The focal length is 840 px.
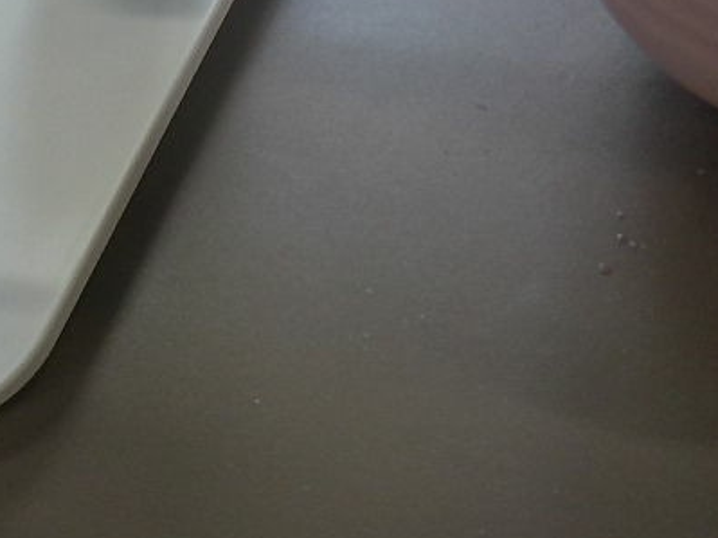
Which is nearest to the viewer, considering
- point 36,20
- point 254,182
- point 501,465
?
point 501,465

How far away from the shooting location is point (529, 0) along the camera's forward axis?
0.938 ft

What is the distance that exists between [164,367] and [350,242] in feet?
0.210

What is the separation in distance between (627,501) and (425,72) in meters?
0.147

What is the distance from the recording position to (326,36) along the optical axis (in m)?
0.290

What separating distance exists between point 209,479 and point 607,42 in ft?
0.593

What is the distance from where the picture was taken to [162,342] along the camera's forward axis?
0.233 m

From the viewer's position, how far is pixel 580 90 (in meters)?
0.262

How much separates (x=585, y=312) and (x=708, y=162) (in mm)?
59

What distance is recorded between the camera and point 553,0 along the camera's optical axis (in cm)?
28.4

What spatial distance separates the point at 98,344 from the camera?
0.236m

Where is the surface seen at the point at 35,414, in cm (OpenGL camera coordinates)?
(-8.9, -4.0, -22.6)

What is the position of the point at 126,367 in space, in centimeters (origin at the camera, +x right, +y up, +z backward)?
(-6.5, -2.8, -23.1)

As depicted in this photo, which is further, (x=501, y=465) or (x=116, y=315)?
(x=116, y=315)

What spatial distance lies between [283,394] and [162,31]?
146mm

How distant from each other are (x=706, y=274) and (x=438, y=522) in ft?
0.317

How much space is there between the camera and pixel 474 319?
0.226 metres

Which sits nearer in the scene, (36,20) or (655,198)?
(655,198)

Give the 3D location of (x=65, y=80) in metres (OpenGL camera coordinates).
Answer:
(-0.102, 0.066, -0.287)

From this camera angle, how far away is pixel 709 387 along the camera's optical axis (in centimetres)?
20.9

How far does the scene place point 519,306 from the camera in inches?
8.94

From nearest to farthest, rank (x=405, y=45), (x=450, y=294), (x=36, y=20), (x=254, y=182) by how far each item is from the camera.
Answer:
(x=450, y=294) < (x=254, y=182) < (x=405, y=45) < (x=36, y=20)

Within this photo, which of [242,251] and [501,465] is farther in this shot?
[242,251]
